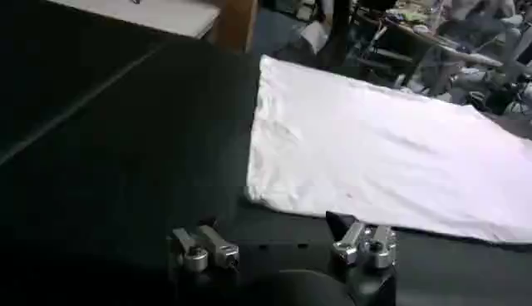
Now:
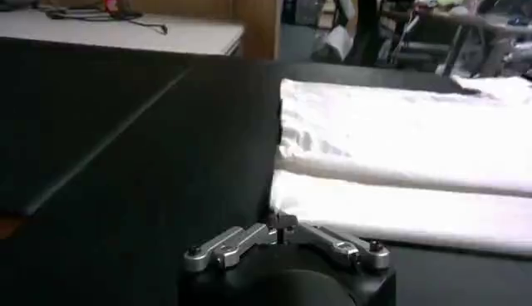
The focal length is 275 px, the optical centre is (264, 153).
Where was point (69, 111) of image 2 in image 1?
[34, 72]
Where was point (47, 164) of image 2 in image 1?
[13, 121]
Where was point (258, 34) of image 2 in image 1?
[233, 19]
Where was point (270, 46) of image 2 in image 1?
[244, 33]
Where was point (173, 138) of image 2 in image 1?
[138, 112]
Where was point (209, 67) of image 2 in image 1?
[180, 48]
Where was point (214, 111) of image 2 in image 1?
[179, 91]
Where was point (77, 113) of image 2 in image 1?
[43, 75]
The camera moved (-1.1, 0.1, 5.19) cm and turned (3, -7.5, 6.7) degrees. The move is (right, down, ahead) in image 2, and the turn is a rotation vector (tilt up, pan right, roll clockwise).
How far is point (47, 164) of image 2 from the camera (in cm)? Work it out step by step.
Same point in image 1: (13, 121)
Lens distortion: small
Corrected for the turn = (13, 121) rotated by (-3, 7.5, -6.7) degrees = (72, 162)
Shift in x = 72 - 47 = 25 px
Pixels from centre = 72 - 264 = -192 px
Depth = (focal length * move right - pixels from centre * move ahead) / shift = (275 * (-1.1) - (-192) * 5.19) / 25 = (-302.5 - (-996.48)) / 25 = 693.98 / 25 = 27.8 cm
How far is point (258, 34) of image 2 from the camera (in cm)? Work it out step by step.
Same point in image 1: (233, 19)
Lens distortion: small
Corrected for the turn = (233, 19) rotated by (-3, 7.5, -6.7) degrees = (255, 40)
Shift in y = 40 - 34 = 6 px, too small to triangulate
Depth by eye: about 112.9 cm
